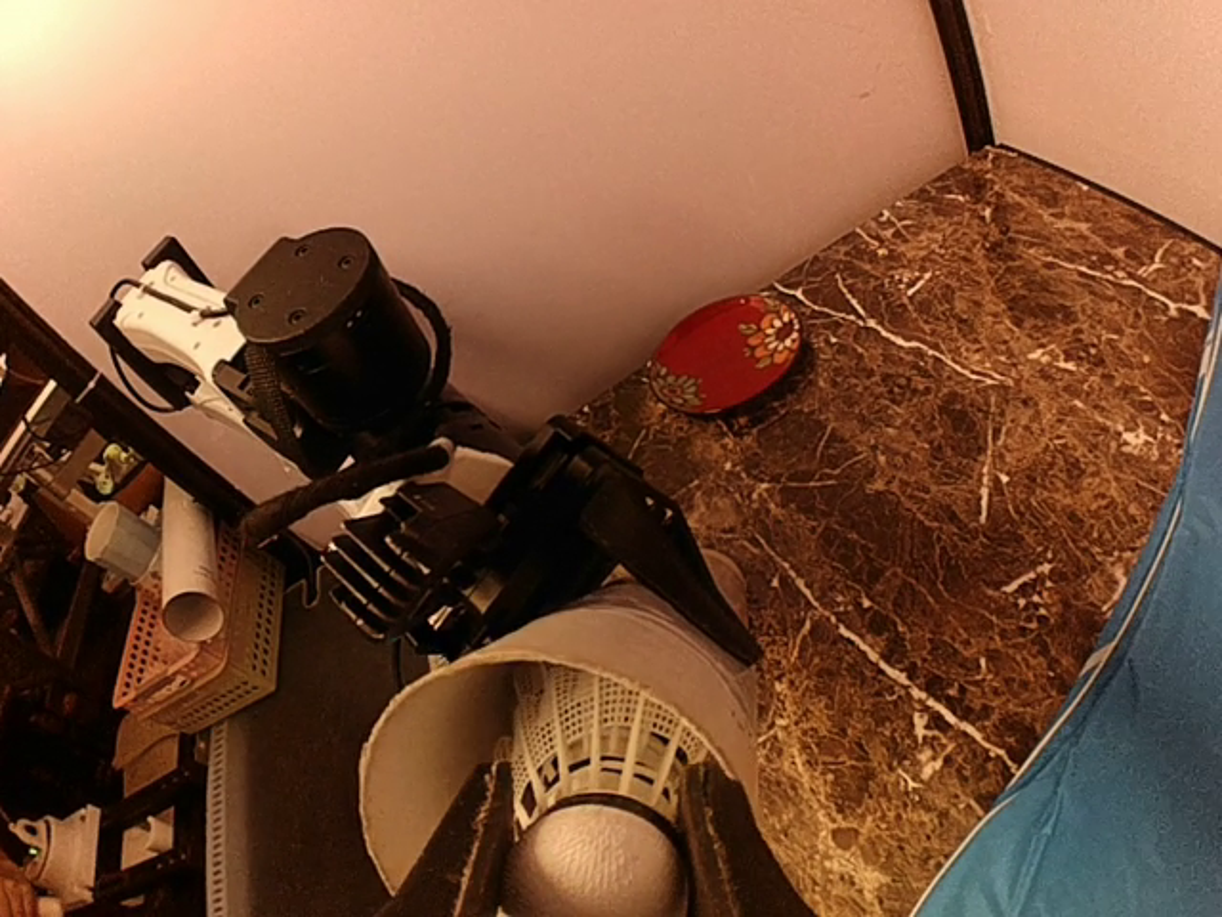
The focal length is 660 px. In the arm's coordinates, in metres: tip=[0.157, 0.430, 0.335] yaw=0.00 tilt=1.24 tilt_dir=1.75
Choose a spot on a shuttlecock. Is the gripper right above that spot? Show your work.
Shuttlecock: at (592, 749)
Where the gripper would land: (851, 887)
Offset right in the picture ≈ 0.001 m
Offset up in the picture ≈ 0.006 m
Picture right, in the arm's axes = (cos(yaw), sin(yaw)) = (cos(0.00), sin(0.00)) = (1.000, 0.000)
Picture up, in the arm's axes = (-sin(yaw), cos(yaw)) = (0.000, 1.000)
Move = offset right * picture right + offset up * picture up = 0.001 * (1.000, 0.000) + 0.006 * (0.000, 1.000) = (0.001, 0.006) m
New position = tip + move = (0.157, 0.430) + (0.001, 0.006) = (0.158, 0.436) m
Length of the move = sqrt(0.001^2 + 0.006^2) = 0.006 m
Lined up (within 0.02 m)? 0.006 < 0.02, so yes
